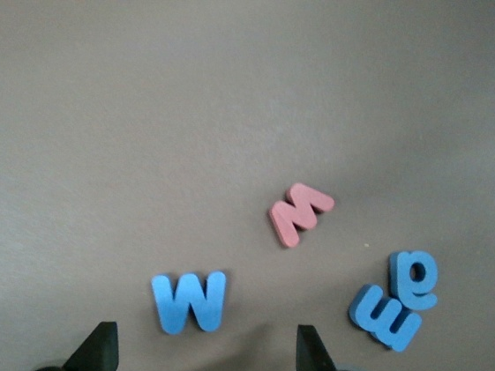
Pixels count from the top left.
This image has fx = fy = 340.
the red letter at (300, 213) side-to-side offset from the jaws	Right by 4.9 cm.
sensor-to-red letter at (300, 213) distance	18.4 cm.
the red letter at (300, 213) above/below tool axis (wrist cam)	Up by 6.1 cm.
